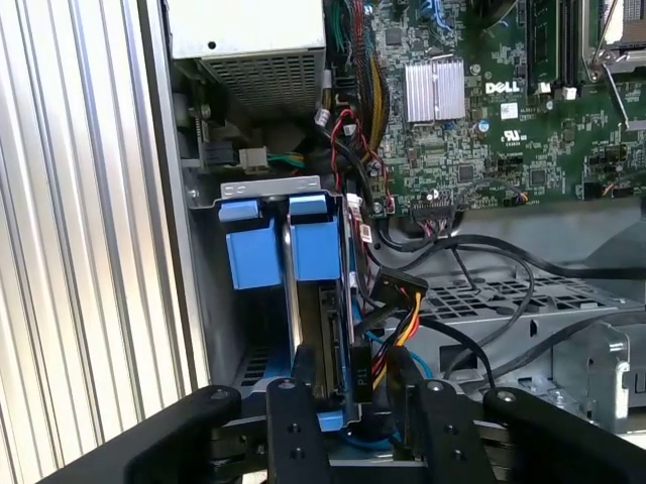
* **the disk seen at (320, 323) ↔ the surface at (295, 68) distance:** 0.120 m
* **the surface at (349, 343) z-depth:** 0.197 m
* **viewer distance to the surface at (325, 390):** 0.195 m
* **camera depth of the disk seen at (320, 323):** 0.192 m
